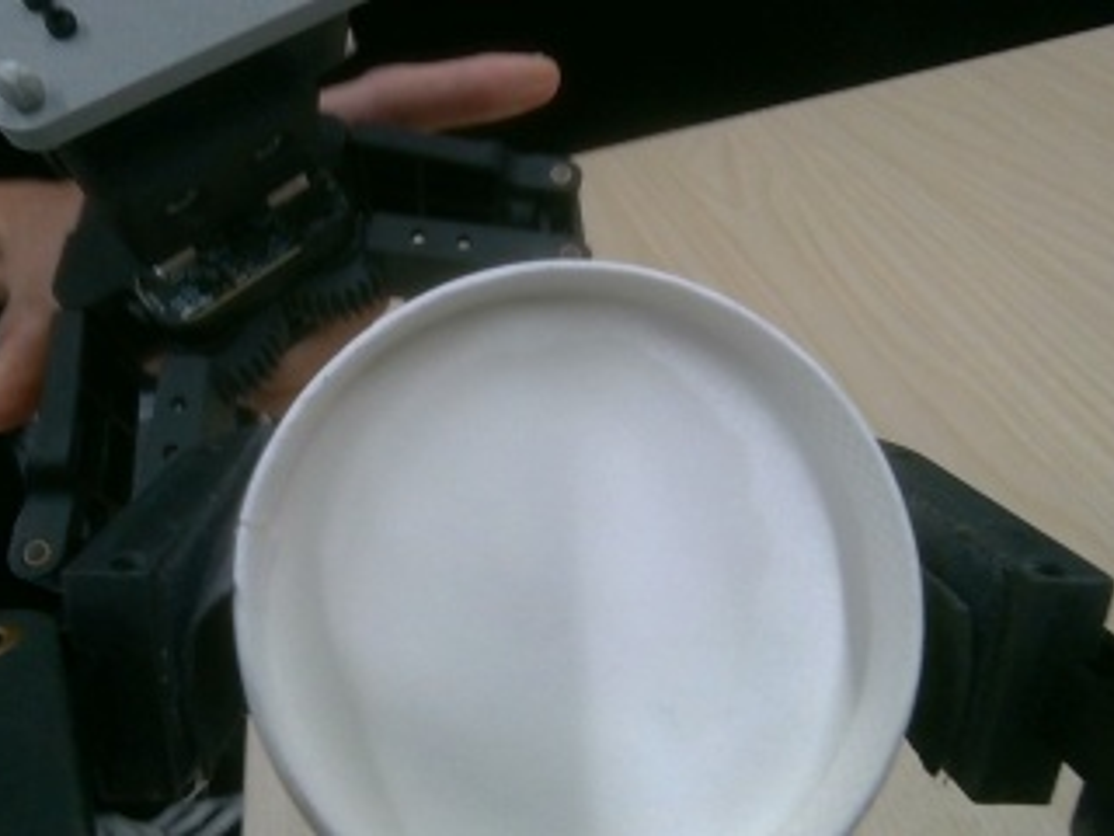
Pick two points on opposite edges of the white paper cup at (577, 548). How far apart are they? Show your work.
Real size ~ 6.4 cm
Endpoints: (238, 548), (913, 548)
Apparent size = 913 - 238 = 675 px
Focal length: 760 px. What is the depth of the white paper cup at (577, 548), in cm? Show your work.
Distance = focal length * real size / apparent size = 760 * 6.4 / 675 = 7.2 cm
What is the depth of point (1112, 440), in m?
0.24
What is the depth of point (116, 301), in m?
0.15
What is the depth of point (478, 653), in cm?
7.5
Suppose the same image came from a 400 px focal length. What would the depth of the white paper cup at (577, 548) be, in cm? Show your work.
Distance = focal length * real size / apparent size = 400 * 6.4 / 675 = 3.8 cm
